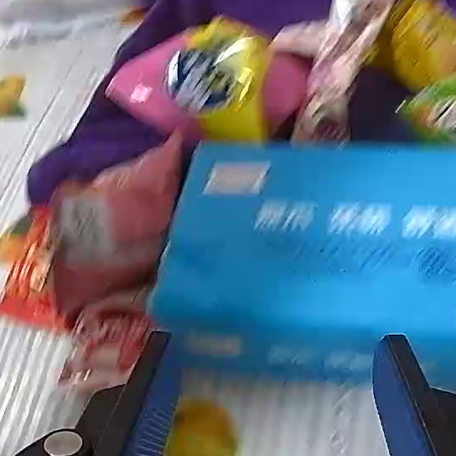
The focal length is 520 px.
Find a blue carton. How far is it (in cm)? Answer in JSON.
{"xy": [299, 254], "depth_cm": 19.0}
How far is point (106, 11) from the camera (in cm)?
42.6
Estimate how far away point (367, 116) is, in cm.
30.0
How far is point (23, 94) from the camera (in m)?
0.394
